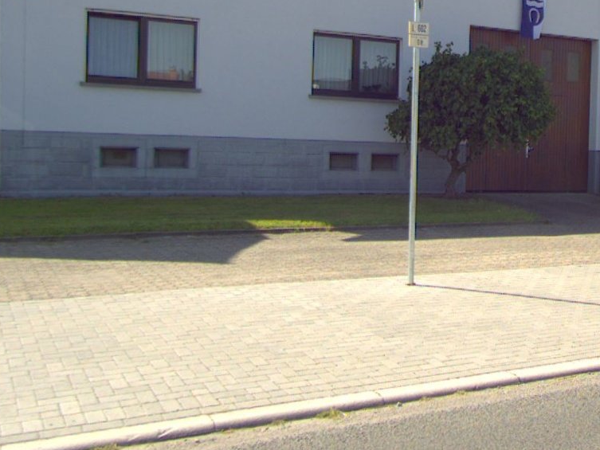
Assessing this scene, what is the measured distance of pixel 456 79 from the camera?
14116 millimetres

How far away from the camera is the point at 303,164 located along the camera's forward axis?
16246 millimetres

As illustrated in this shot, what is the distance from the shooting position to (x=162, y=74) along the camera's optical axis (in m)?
15.8

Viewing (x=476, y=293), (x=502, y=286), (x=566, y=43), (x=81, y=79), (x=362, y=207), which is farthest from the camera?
(x=566, y=43)

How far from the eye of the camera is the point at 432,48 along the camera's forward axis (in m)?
15.2

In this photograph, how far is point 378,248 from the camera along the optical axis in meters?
9.99

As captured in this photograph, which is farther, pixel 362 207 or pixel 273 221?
pixel 362 207

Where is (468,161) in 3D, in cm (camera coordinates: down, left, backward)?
(-139, -386, -1767)

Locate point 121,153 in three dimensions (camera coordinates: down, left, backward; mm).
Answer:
(-1303, 3226, -15414)

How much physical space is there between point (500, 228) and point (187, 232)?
4.71 meters

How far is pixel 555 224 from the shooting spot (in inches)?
500

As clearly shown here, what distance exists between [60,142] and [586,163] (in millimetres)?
11653

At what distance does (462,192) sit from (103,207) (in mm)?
7137

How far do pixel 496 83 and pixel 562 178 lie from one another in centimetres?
550

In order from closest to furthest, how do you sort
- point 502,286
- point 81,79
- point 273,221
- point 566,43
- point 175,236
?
point 502,286 < point 175,236 < point 273,221 < point 81,79 < point 566,43

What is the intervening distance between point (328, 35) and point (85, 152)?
17.4 ft

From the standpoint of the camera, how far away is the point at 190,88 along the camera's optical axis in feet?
50.8

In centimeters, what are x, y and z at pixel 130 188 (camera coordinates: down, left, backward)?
(-67, 303, -1533)

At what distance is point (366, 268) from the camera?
8.55 metres

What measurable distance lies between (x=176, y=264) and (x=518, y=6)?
1162cm

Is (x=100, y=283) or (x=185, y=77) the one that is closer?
(x=100, y=283)

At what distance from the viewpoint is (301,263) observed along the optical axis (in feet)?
29.4

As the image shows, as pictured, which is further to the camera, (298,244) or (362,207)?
(362,207)
